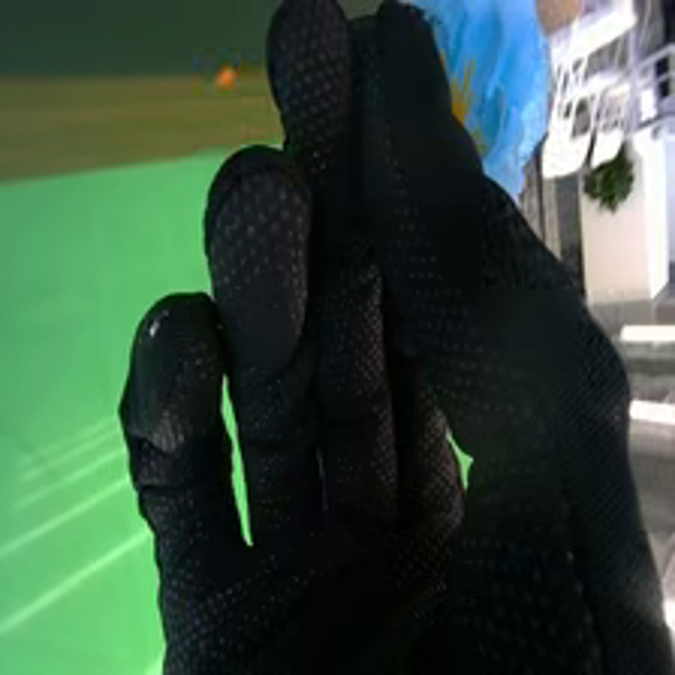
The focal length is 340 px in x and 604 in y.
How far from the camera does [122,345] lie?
367 mm

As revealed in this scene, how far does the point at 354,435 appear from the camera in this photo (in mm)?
101

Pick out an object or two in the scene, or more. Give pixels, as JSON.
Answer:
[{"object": "blue flower", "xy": [510, 82]}]

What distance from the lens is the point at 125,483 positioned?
14.22 inches

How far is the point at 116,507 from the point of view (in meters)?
0.357

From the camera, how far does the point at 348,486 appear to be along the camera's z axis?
0.102 m

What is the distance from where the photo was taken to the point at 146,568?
0.368m

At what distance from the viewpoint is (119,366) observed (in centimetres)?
36.4
